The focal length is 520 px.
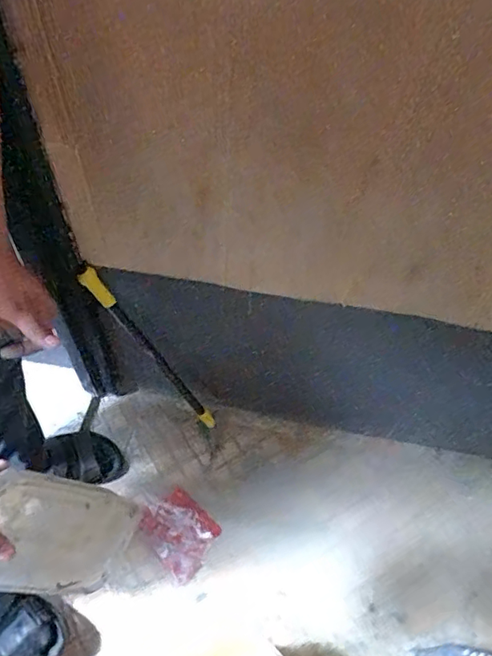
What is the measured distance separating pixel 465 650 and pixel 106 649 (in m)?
0.66

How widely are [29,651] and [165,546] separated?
1.004 feet

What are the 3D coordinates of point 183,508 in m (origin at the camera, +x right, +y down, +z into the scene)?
(-0.141, 0.407, 1.181)

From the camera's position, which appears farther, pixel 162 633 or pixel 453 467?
pixel 453 467

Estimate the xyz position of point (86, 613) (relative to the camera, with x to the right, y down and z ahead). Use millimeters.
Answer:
(-322, 575, 1051)

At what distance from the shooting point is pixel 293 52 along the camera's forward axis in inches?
20.04

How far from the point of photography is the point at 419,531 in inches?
47.66

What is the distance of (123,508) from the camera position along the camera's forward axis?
0.61 metres

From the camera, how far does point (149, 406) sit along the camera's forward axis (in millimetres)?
1290

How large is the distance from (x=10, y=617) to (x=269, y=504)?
559 millimetres

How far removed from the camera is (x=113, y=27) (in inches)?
21.59

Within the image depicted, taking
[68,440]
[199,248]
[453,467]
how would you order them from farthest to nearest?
[453,467]
[68,440]
[199,248]

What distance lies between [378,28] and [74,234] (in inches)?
21.44

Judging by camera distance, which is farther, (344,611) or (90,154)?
(344,611)

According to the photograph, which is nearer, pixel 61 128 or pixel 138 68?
pixel 138 68

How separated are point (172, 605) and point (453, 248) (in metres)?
0.89

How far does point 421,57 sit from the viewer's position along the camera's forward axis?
42.5 centimetres

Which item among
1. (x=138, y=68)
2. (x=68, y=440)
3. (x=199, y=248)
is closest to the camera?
(x=138, y=68)

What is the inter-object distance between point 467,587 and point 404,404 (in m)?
0.42

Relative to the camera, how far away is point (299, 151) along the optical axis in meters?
0.62

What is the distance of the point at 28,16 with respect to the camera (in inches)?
21.69

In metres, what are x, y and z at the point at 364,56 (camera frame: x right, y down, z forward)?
(0.106, -0.243, 0.467)

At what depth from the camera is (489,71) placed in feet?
1.27
